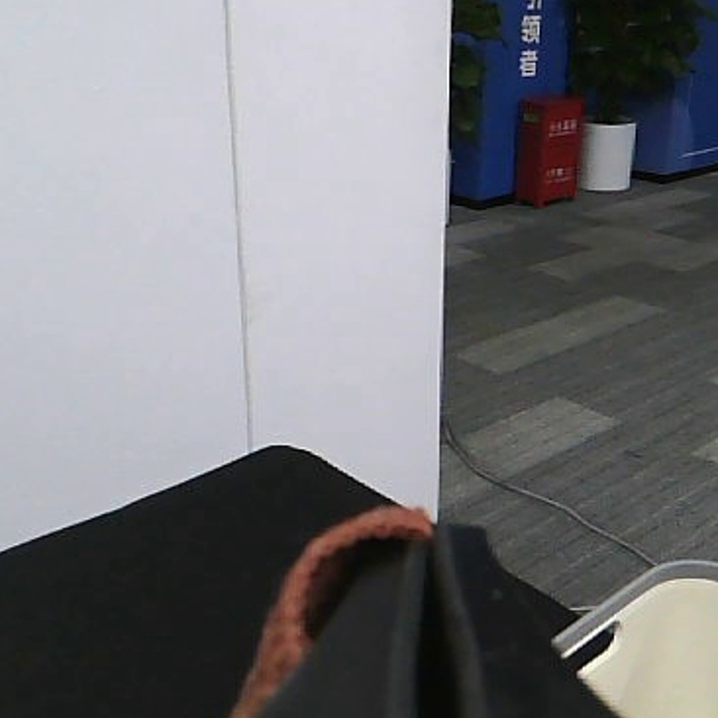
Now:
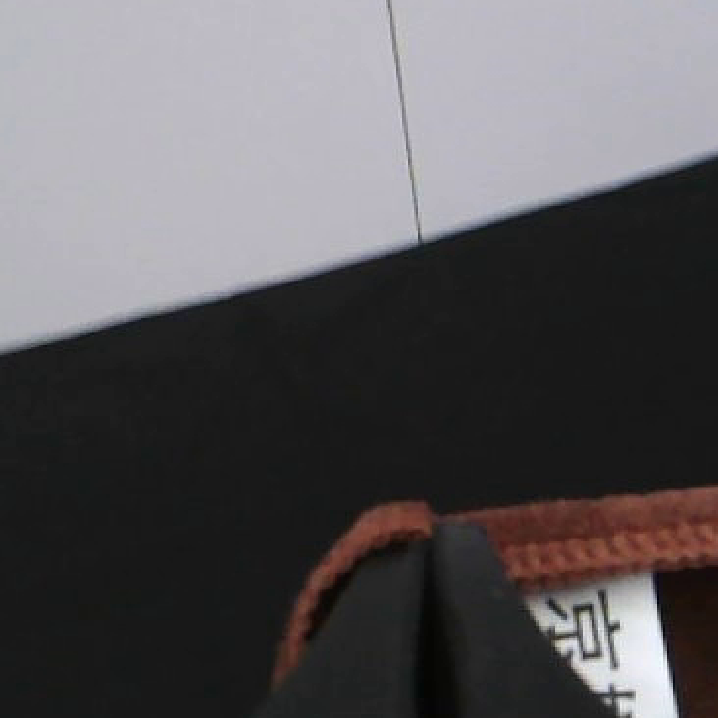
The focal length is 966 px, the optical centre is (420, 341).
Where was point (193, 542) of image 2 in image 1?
out of view
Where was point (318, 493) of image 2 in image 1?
out of view
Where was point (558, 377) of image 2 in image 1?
[17, 710]
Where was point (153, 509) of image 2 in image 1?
out of view
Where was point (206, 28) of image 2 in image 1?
out of view
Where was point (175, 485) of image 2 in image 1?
out of view
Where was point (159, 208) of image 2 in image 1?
out of view
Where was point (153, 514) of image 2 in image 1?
out of view
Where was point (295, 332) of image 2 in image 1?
out of view
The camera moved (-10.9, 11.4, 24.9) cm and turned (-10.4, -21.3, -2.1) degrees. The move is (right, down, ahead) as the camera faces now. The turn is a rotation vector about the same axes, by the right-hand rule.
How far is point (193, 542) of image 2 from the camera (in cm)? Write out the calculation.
In image 1: out of view, so can't triangulate
Depth by eye ≈ 54.9 cm
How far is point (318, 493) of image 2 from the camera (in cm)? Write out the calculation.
In image 1: out of view, so can't triangulate
Depth by eye ≈ 57.2 cm
